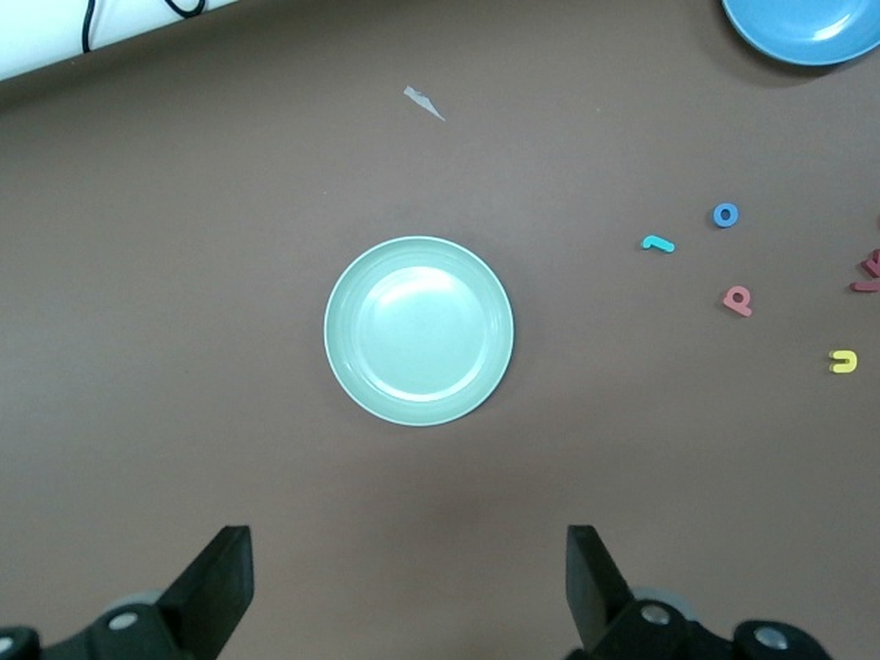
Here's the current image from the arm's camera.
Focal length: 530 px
what sideways move puts the gripper in line with the green plate seen at 344,373 in cm? Round it.
left 10 cm
What distance separates the green plate seen at 344,373 from the camera in cm? Round it.
56 cm
